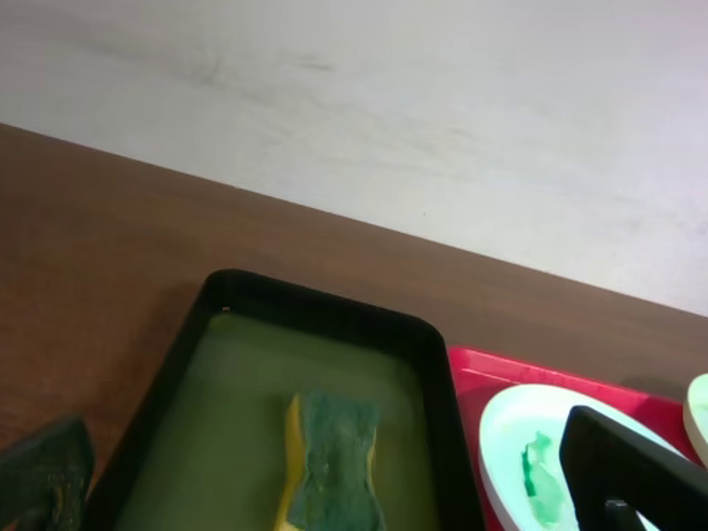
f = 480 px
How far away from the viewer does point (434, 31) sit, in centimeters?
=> 53.7
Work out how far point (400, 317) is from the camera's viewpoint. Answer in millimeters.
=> 389
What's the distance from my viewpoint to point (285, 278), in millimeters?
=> 471
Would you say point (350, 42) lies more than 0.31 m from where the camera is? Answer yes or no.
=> Yes.
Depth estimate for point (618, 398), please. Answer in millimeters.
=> 441
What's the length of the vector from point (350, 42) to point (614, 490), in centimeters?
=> 54.7
